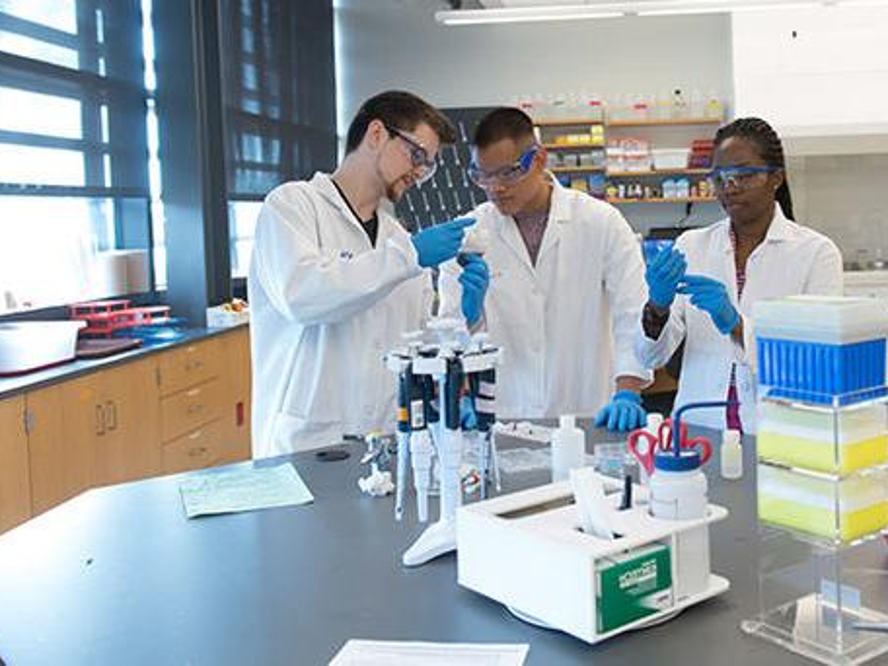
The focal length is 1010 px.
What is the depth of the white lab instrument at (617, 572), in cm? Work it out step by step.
Opposite edges: (457, 583), (726, 577)
Real size across the line of sight ≈ 32.0 cm
Size in pixels = sqrt((726 - 457)^2 + (583 - 577)^2) = 269 px
Depth = focal length * real size / size in pixels = 1010 * 32.0 / 269 = 120.1 cm
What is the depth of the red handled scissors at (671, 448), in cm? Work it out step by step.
Opposite edges: (628, 451), (708, 439)
Real size across the line of sight ≈ 11.5 cm
Size in pixels = sqrt((708 - 628)^2 + (451 - 439)^2) = 81 px
Depth = focal length * real size / size in pixels = 1010 * 11.5 / 81 = 143.4 cm
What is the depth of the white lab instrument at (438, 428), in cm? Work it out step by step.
Opposite edges: (443, 318), (451, 552)
Real size across the line of sight ≈ 37.3 cm
Size in pixels = sqrt((451 - 443)^2 + (552 - 318)^2) = 234 px
Depth = focal length * real size / size in pixels = 1010 * 37.3 / 234 = 161.0 cm
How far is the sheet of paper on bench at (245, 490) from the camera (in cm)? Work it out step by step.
Opposite edges: (178, 495), (303, 480)
Real size across the line of sight ≈ 22.9 cm
Size in pixels = sqrt((303 - 178)^2 + (495 - 480)^2) = 126 px
Depth = focal length * real size / size in pixels = 1010 * 22.9 / 126 = 183.6 cm
